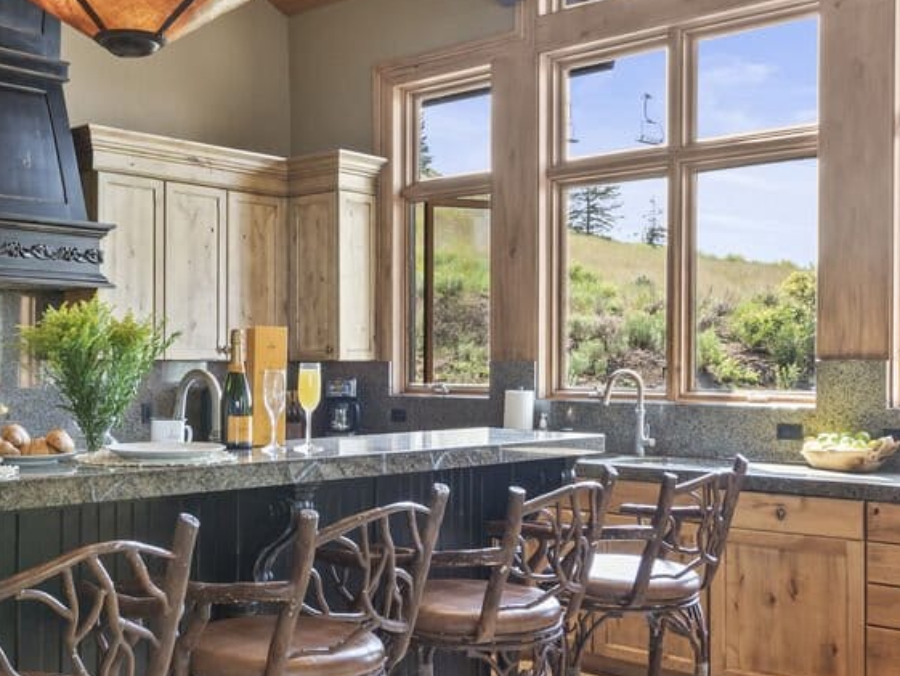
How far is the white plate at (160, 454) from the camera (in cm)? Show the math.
Endpoints: (104, 453), (228, 453)
True size ≈ 30.0 cm
Size in the image = 228 - 104 = 124 px
Focal length ≈ 1170 px
Distance from the camera = focal length × true size / size in the image = 1170 × 30.0 / 124 = 283.1 cm
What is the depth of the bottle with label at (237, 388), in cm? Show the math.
Endpoints: (239, 328), (239, 447)
True size ≈ 29.6 cm
Size in the image = 447 - 328 = 119 px
Distance from the camera = focal length × true size / size in the image = 1170 × 29.6 / 119 = 291.0 cm
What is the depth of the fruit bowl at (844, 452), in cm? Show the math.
Endpoints: (801, 448), (896, 453)
True size ≈ 36.7 cm
Size in the image = √((896 - 801)² + (453 - 448)²) = 95 px
Distance from the camera = focal length × true size / size in the image = 1170 × 36.7 / 95 = 452.0 cm
